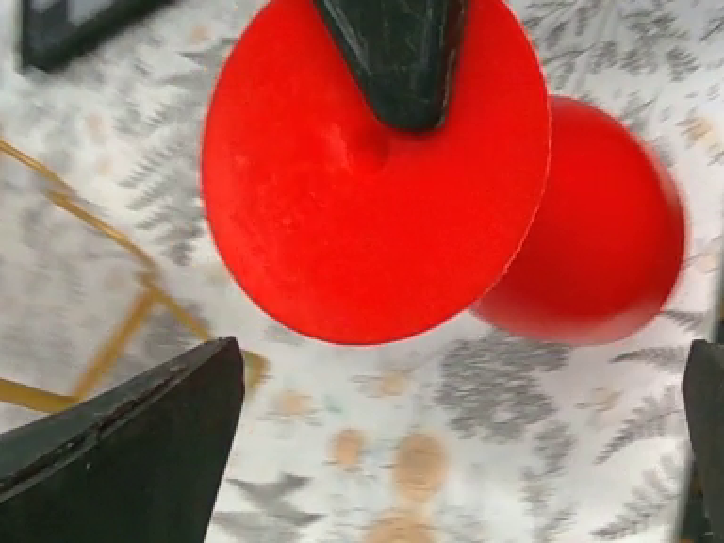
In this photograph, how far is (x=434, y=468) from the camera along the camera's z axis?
0.36 metres

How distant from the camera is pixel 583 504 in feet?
1.07

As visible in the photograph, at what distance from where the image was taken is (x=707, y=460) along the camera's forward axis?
0.423 ft

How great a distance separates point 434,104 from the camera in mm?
144

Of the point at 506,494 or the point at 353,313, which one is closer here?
the point at 353,313

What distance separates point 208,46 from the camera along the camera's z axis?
1.778 ft

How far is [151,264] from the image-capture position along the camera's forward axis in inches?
19.78

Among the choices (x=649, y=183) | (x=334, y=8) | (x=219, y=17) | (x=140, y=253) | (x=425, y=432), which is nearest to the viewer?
(x=334, y=8)

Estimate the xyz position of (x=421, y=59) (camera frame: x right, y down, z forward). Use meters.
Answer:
(0.011, -0.038, 0.143)

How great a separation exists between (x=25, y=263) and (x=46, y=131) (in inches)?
3.98

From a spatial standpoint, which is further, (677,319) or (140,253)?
(140,253)

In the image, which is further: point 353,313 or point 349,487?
point 349,487

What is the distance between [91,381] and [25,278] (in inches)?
5.83

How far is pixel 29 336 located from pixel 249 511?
0.21 meters

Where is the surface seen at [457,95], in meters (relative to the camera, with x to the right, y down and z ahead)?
(0.017, -0.032, 0.145)

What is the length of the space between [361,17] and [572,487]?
0.24 meters

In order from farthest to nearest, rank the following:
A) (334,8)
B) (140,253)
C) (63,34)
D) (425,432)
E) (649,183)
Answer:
(63,34)
(140,253)
(425,432)
(649,183)
(334,8)

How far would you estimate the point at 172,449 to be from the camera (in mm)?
126

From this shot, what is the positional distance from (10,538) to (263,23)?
0.11 meters

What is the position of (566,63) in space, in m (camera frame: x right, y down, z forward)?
(0.103, -0.105, 0.396)

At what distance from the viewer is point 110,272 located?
51.9 centimetres

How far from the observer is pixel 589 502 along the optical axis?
0.32 meters

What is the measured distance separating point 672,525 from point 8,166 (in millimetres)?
511
